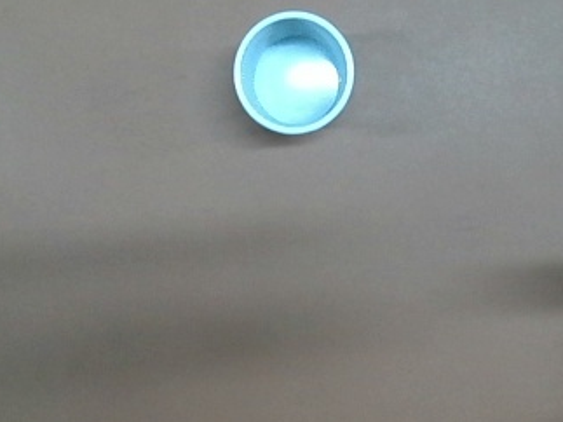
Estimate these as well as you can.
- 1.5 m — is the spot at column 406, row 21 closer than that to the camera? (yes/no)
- yes
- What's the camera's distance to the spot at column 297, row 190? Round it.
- about 62 cm
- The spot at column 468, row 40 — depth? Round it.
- about 59 cm
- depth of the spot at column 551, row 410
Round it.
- about 62 cm
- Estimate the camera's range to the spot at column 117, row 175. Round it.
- about 63 cm
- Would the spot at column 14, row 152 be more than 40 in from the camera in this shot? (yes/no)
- no
